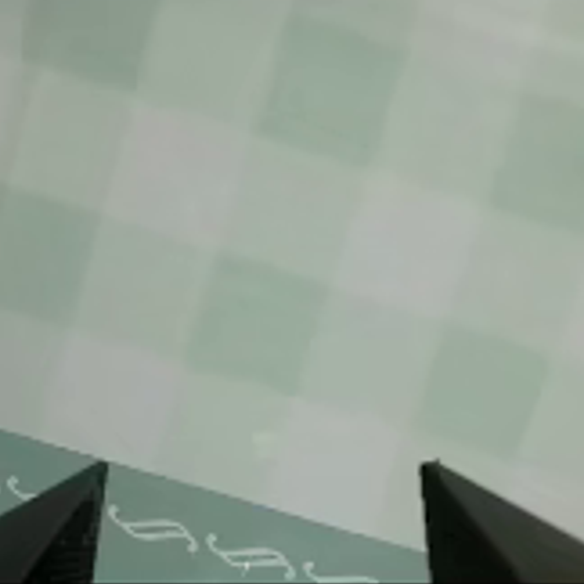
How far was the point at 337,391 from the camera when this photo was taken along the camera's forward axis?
0.280m

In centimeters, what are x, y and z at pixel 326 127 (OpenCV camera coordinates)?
(1.1, -5.3, 27.2)

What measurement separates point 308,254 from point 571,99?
0.099m

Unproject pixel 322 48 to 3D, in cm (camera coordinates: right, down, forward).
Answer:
(1.0, -7.8, 27.0)

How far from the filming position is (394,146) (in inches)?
10.80

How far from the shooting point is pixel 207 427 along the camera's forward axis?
279mm

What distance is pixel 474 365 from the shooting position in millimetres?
282

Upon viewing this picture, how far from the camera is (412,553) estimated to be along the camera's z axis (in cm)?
28.8

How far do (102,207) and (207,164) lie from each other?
37 mm

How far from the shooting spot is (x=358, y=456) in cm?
28.3

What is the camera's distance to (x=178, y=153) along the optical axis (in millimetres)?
270

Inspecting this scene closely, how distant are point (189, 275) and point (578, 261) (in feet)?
0.427

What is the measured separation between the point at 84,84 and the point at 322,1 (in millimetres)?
81

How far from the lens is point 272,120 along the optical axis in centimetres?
27.1

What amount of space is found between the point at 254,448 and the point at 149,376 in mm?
43

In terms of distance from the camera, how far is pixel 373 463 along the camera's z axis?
0.283 meters

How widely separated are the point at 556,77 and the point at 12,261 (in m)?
0.188

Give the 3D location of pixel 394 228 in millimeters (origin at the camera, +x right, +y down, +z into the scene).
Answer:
(34, -21, 277)
